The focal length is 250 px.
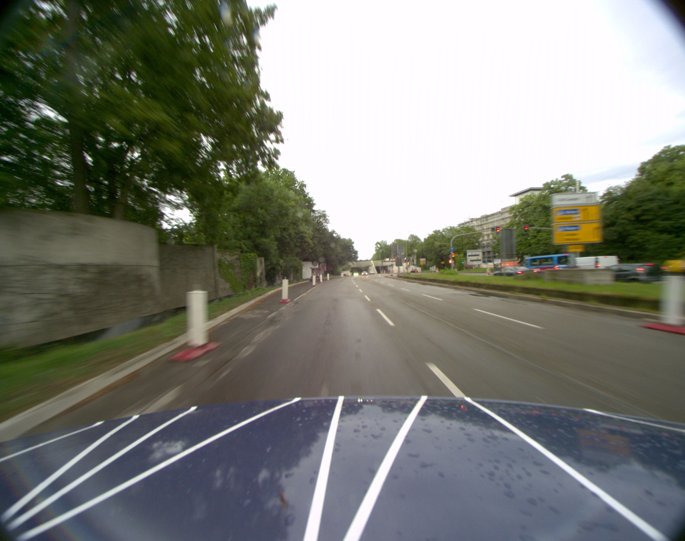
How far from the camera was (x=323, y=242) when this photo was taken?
6188 centimetres

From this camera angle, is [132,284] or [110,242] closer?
[110,242]

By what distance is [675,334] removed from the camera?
5.69 m

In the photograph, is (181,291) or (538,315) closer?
(538,315)

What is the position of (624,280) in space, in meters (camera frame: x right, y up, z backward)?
(16.28, -0.58, -14.23)

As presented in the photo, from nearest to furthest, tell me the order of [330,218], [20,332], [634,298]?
1. [20,332]
2. [634,298]
3. [330,218]

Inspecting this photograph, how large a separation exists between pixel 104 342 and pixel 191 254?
30.7ft

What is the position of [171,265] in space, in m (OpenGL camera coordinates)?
(-9.68, 0.26, -13.84)

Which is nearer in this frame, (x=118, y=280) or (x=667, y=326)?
(x=667, y=326)

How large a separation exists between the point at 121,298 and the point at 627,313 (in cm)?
1616

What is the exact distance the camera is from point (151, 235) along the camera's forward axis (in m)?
9.66

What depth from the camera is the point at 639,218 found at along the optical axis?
26.2 meters

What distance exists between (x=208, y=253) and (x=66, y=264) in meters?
8.50

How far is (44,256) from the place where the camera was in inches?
262

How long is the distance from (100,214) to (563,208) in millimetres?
21636

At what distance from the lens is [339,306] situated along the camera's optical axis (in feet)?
39.6

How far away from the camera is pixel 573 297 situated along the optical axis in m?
9.58

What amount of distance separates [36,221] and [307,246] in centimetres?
3512

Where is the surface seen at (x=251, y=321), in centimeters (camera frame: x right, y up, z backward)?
(-332, -184, -887)

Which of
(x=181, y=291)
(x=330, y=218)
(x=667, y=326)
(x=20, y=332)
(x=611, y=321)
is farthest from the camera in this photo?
(x=330, y=218)

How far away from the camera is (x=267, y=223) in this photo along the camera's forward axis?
32749 mm

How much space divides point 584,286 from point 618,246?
2667 cm

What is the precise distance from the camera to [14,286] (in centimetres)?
631
